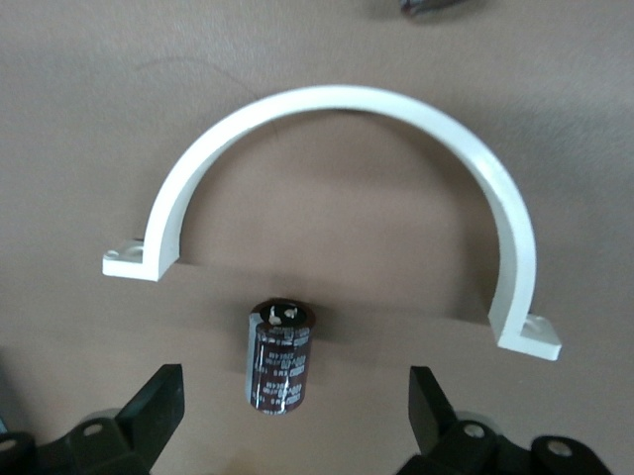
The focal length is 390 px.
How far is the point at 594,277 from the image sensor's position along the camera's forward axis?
174 millimetres

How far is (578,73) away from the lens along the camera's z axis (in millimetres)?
146

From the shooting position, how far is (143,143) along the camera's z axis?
168 millimetres

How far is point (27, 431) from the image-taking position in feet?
0.77

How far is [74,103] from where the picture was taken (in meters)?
0.16

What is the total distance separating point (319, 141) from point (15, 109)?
0.441 ft

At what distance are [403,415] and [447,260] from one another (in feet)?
0.31

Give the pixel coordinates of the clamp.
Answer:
(337, 99)

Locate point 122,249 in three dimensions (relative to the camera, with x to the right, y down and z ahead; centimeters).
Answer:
(-8.9, 0.4, 17.1)

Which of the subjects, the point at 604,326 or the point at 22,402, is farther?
the point at 22,402

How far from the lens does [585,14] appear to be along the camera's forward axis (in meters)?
0.14

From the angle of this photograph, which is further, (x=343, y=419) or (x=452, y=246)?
(x=343, y=419)

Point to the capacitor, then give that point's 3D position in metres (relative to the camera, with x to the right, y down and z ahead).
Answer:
[279, 359], at (-0.018, 0.052, 0.168)

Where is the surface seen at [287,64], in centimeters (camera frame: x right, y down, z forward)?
(-1.3, -7.1, 15.3)

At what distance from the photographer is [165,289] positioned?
0.19 metres

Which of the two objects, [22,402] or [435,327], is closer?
[435,327]

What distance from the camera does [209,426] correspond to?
22.3 centimetres

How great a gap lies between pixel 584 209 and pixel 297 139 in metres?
0.13

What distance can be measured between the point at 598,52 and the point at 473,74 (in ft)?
0.15
